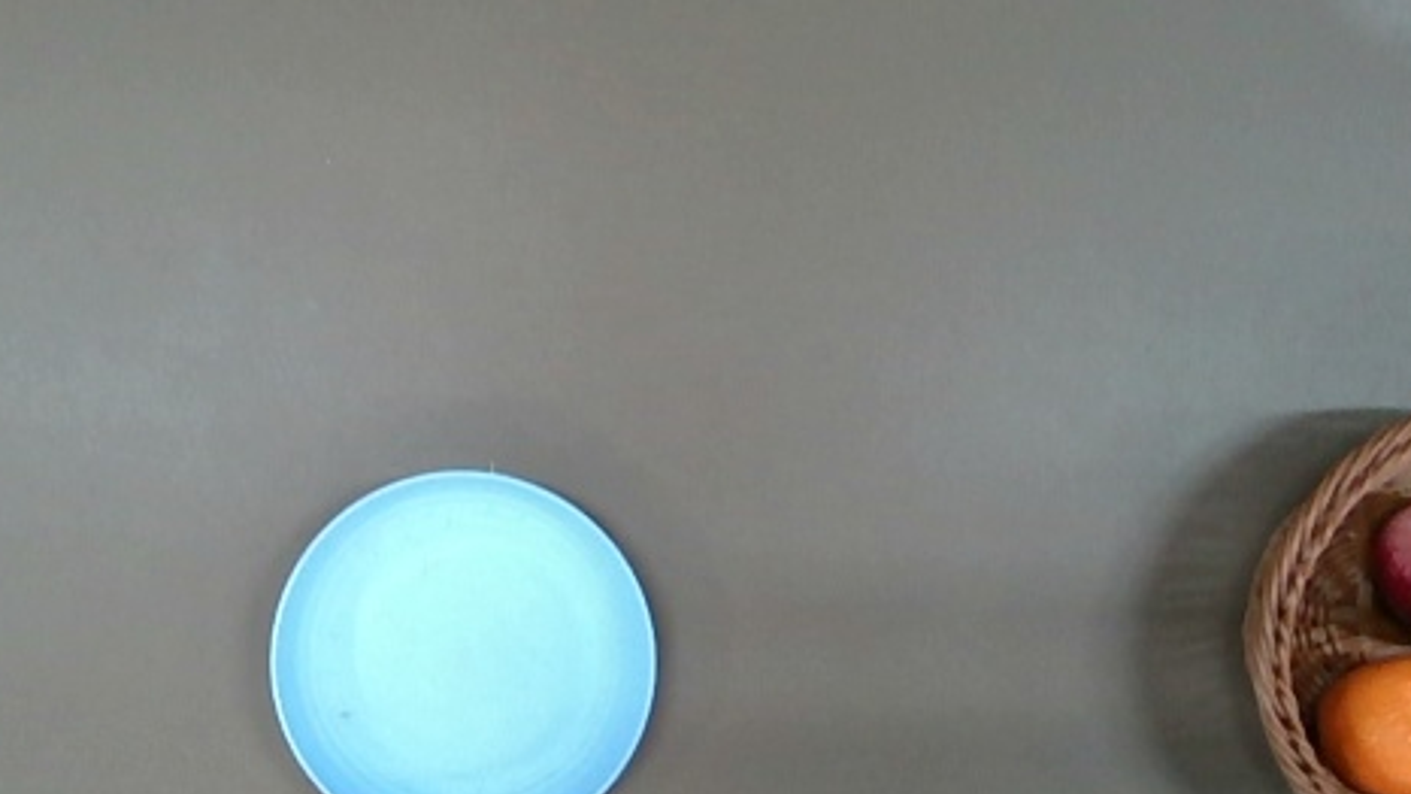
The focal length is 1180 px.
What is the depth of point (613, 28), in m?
0.616
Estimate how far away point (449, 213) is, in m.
0.621
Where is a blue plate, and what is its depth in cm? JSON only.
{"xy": [467, 662], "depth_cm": 63.0}
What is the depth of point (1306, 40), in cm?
61.9
